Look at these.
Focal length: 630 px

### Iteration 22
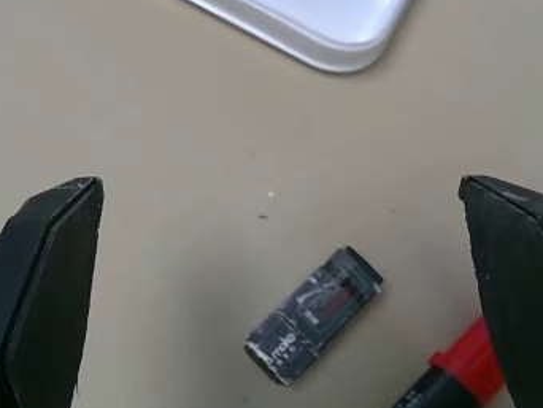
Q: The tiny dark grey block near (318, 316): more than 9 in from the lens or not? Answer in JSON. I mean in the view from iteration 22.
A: {"value": false}

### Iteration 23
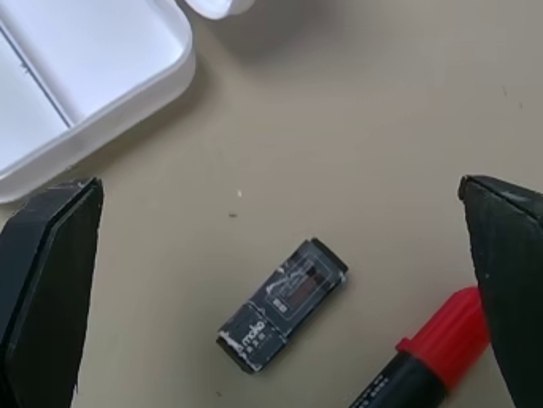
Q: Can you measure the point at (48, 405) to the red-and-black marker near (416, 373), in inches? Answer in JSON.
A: {"value_in": 4.9}
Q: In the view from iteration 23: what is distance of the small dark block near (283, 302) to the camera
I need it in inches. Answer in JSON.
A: {"value_in": 7.7}
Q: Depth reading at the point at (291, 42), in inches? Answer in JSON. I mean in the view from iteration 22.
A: {"value_in": 8.2}
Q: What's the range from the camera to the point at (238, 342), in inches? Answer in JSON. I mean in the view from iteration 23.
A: {"value_in": 7.5}
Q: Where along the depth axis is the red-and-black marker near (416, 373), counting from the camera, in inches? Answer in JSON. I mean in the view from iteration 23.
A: {"value_in": 7.5}
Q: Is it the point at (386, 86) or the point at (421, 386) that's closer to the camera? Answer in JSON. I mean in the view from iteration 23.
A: {"value": "point at (421, 386)"}
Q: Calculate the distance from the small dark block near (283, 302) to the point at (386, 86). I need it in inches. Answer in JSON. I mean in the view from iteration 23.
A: {"value_in": 3.4}
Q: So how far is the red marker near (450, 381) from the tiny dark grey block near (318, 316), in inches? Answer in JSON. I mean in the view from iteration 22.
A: {"value_in": 1.6}
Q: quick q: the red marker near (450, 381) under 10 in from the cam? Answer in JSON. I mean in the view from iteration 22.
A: {"value": true}
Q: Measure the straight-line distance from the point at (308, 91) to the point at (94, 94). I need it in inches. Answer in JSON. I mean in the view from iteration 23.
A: {"value_in": 2.9}
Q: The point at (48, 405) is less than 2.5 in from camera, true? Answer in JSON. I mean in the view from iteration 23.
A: {"value": false}
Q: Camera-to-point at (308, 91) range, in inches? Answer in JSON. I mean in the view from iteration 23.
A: {"value_in": 8.7}
